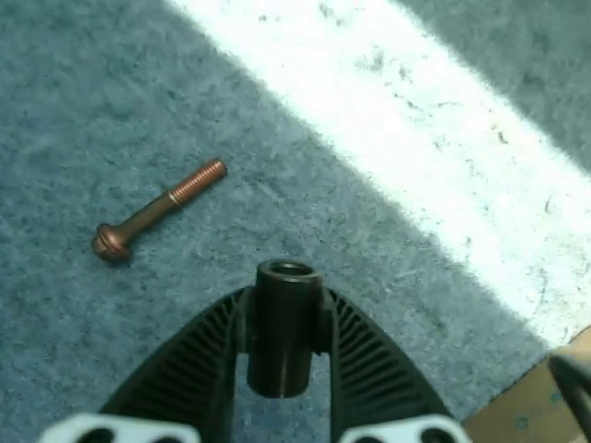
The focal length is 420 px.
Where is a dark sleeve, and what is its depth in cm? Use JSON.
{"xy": [283, 346], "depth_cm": 12.2}
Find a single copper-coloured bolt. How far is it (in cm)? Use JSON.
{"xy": [158, 209], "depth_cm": 20.3}
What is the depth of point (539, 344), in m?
0.226
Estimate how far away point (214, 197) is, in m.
0.210
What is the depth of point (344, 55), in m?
0.199
